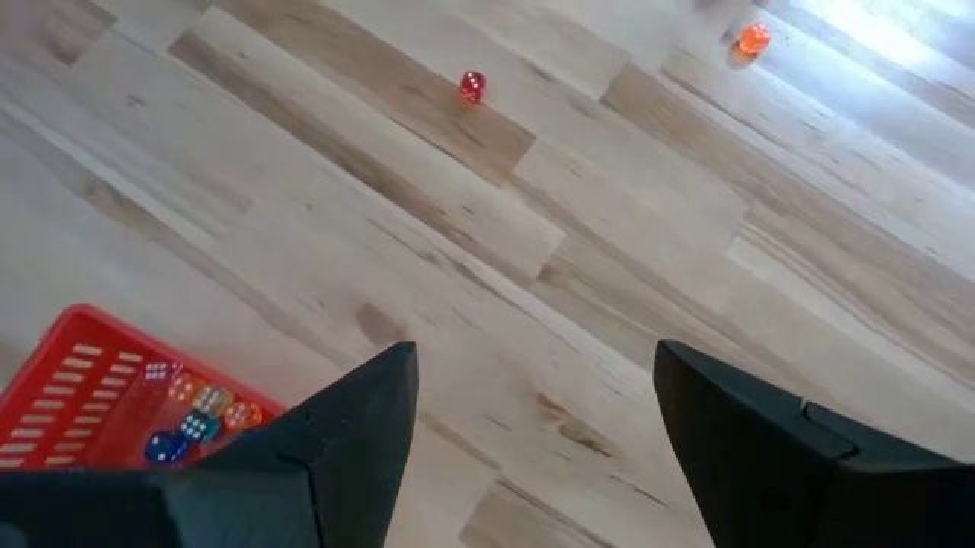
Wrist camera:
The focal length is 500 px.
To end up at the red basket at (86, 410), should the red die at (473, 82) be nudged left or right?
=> left
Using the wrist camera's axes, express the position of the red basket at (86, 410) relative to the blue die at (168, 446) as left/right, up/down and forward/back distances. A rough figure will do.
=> 4 cm to the left, 2 cm up, 0 cm back
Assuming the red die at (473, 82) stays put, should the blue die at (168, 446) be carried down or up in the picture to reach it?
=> up
